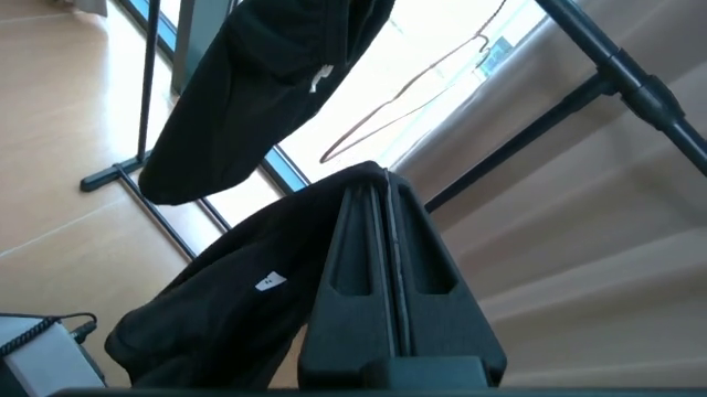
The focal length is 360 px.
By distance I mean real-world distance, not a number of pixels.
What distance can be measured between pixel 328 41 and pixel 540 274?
59.9 cm

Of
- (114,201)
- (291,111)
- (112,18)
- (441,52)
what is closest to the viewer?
(291,111)

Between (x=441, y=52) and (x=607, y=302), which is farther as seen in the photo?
(x=441, y=52)

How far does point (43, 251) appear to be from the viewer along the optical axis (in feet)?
3.334

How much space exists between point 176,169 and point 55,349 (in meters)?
0.536

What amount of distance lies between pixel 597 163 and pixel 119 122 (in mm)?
1466

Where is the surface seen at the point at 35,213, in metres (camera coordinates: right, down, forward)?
(-0.946, 0.041, 1.046)

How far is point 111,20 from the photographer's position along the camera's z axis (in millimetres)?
1462

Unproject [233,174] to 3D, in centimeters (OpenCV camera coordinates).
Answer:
(-23.1, -4.8, 69.2)

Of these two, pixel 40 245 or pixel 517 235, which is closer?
pixel 517 235

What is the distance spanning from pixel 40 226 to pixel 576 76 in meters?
1.398

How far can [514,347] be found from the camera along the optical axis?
0.860 metres

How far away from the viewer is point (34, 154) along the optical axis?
1.110 meters

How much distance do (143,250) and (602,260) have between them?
4.075 feet

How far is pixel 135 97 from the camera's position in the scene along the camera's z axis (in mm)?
1368

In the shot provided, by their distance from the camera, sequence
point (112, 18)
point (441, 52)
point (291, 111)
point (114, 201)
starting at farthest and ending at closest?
point (112, 18)
point (114, 201)
point (441, 52)
point (291, 111)

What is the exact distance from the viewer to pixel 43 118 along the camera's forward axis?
1169 millimetres

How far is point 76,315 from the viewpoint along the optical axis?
0.990 meters

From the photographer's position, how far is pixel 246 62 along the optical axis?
0.476 meters

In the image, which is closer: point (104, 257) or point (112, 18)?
point (104, 257)

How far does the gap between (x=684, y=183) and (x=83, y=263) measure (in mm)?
1425

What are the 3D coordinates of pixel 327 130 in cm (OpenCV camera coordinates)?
(-9.2, -25.1, 130.0)

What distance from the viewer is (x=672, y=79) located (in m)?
0.462
